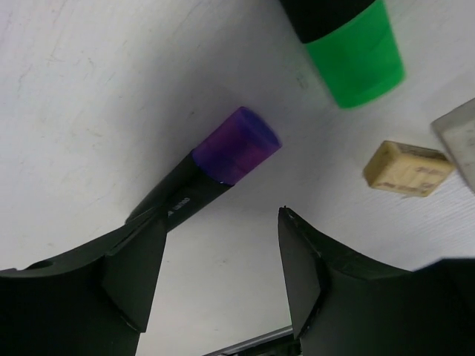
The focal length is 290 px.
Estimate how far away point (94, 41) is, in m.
0.109
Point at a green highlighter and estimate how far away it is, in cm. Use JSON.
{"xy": [346, 35], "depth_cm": 9.1}
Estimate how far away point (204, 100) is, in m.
0.125
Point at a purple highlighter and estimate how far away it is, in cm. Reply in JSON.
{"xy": [243, 142], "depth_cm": 12.2}
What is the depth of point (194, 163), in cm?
13.3
